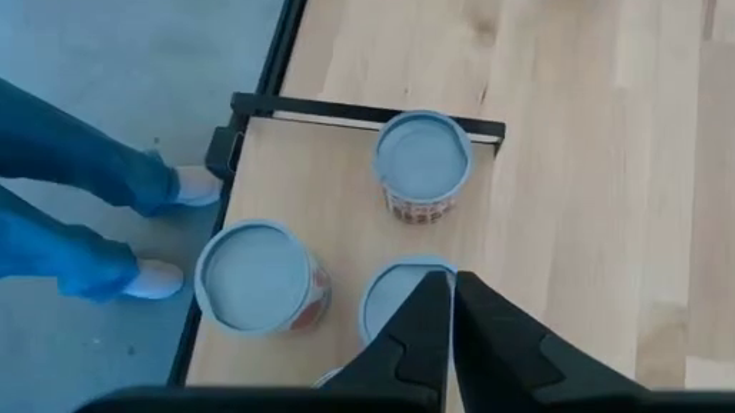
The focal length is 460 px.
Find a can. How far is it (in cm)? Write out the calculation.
Location: (262, 280)
Endpoints: (263, 220), (263, 335)
Span in the image = 335 - 220 = 115 px
Physical span ~ 6.5 cm
Distance from the camera = focal length * physical span / span in the image = 460 * 6.5 / 115 = 26.0 cm
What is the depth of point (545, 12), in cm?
56.0
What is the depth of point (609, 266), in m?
0.48
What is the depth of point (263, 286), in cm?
26.5
